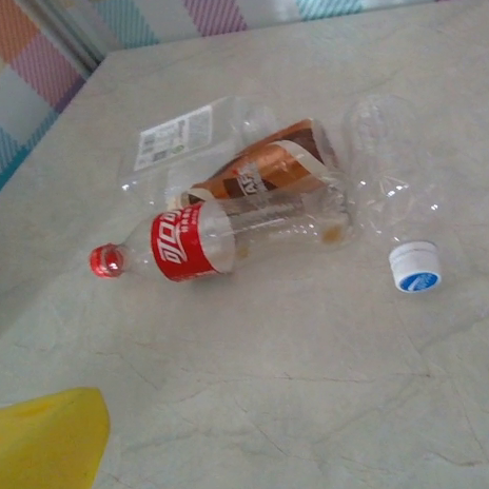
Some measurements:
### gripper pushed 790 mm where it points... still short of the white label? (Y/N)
N

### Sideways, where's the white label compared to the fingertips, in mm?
left 123

